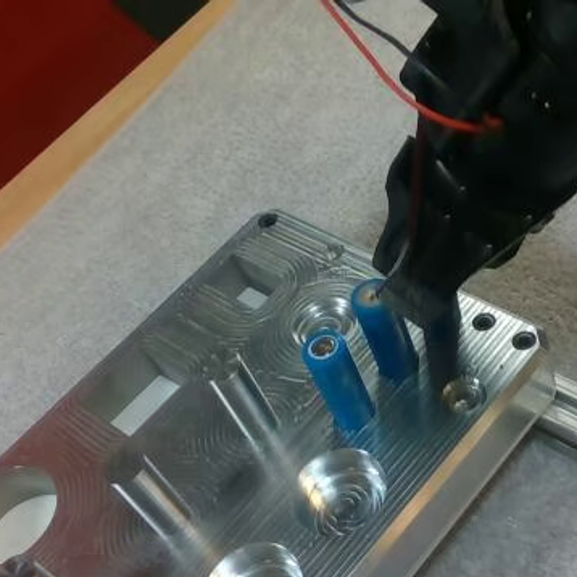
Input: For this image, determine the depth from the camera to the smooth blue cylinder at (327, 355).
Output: approx. 38.2 cm
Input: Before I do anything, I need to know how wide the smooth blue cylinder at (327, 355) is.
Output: approx. 1.8 cm
